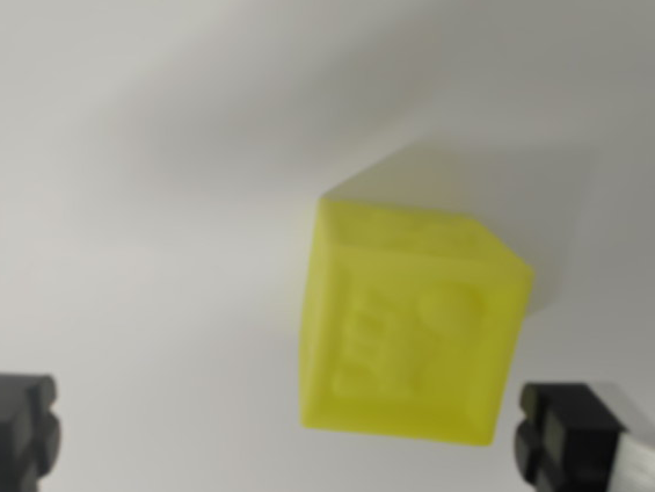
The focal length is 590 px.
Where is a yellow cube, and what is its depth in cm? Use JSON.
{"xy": [416, 298], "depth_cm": 15.1}
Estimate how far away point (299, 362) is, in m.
0.20
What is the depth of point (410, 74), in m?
0.18
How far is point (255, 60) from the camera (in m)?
0.18
